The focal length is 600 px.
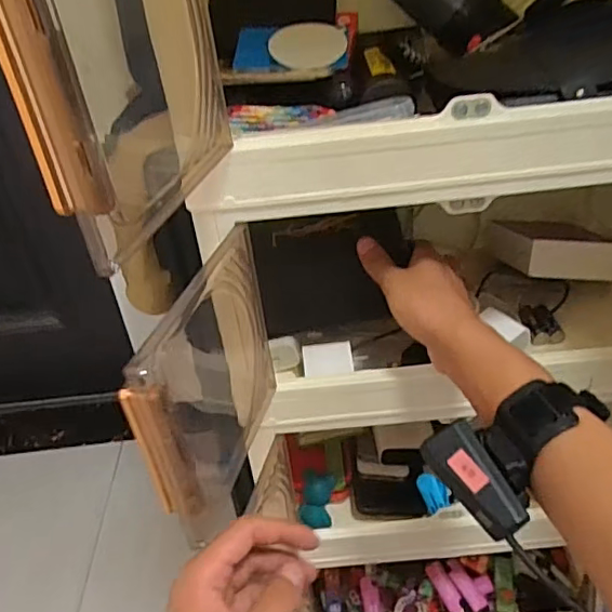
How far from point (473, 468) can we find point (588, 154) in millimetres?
210

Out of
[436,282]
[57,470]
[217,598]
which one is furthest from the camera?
[57,470]

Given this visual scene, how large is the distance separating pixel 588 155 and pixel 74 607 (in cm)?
105.7

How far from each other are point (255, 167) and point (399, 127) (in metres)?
0.10

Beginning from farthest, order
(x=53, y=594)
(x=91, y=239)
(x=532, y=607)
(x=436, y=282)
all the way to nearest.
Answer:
(x=53, y=594) > (x=532, y=607) > (x=436, y=282) > (x=91, y=239)

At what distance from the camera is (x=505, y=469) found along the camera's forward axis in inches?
13.92

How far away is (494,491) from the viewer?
0.35 metres

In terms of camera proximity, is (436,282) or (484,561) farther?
(484,561)

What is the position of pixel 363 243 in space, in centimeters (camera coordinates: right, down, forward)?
(4.7, -5.0, 48.6)

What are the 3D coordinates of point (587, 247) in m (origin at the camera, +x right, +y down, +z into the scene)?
(0.259, -0.054, 0.552)

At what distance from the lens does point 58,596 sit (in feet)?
3.39

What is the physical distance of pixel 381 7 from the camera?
497 mm

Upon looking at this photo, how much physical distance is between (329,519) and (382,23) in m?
0.47

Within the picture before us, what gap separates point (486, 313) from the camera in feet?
1.78

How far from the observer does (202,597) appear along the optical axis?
1.076ft

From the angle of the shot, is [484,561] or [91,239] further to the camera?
[484,561]

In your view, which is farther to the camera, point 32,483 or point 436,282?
point 32,483

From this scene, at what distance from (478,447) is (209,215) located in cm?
22.5

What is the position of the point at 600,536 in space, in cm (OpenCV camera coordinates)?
(14.9, 11.7, 30.5)

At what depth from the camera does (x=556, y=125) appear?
371 millimetres

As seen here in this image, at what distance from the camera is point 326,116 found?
0.41 m

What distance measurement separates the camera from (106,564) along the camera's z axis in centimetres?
107.1

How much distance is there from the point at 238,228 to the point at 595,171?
0.772 feet
